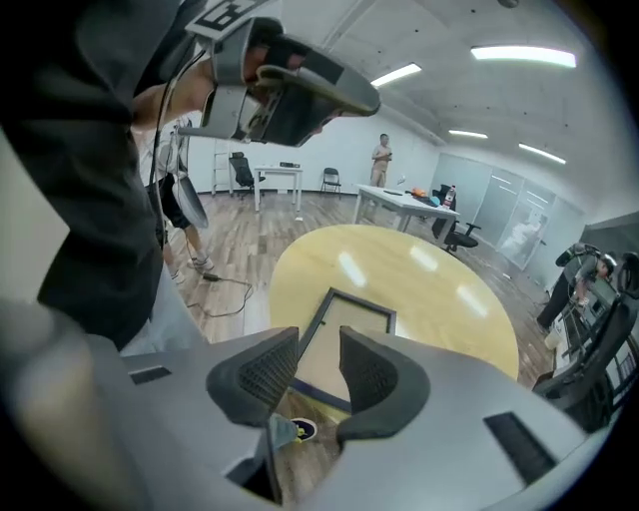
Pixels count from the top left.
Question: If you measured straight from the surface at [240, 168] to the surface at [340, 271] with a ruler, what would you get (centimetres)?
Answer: Around 358.9 centimetres.

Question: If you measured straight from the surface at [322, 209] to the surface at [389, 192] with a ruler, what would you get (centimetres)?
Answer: Around 202.1 centimetres.

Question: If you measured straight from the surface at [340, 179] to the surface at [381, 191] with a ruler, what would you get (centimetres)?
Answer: Around 346.8 centimetres.

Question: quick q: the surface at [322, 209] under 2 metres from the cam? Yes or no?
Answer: no

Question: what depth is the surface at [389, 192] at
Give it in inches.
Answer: Estimated at 45.3 inches.

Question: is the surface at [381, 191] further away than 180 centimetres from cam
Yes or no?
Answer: no

